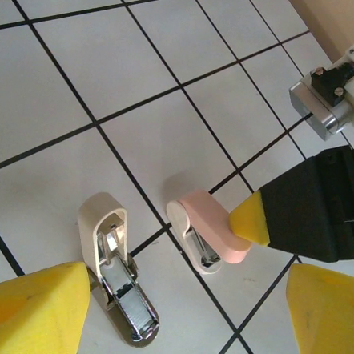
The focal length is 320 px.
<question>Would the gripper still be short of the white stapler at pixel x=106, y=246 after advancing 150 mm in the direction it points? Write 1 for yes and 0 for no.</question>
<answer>0</answer>
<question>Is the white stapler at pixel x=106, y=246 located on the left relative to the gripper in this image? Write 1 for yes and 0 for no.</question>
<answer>1</answer>
